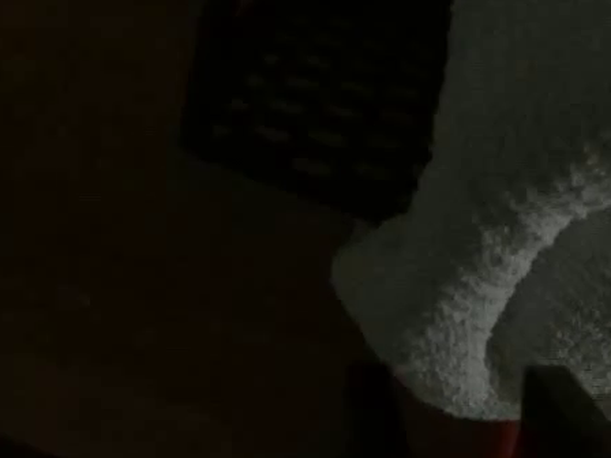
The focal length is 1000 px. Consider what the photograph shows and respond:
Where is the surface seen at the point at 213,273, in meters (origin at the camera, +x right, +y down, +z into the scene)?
(-0.043, 0.021, 0.461)

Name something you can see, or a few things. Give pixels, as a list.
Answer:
- towel (603, 30)
- basket (330, 72)

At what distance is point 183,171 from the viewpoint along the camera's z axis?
43.6 cm

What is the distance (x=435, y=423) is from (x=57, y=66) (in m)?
0.24

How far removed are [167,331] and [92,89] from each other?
0.420 feet

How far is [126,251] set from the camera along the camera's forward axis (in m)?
0.47

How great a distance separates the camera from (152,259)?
1.532ft

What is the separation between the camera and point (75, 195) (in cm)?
45.8

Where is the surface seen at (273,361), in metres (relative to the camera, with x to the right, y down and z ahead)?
(-0.016, 0.065, 0.480)

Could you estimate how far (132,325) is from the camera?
491mm

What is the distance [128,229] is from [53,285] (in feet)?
0.19

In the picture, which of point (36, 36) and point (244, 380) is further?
point (244, 380)

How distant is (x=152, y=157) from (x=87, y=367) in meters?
0.14

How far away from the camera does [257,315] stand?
46.8cm

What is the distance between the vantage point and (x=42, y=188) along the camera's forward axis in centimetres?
46.1

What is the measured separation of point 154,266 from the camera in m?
0.47
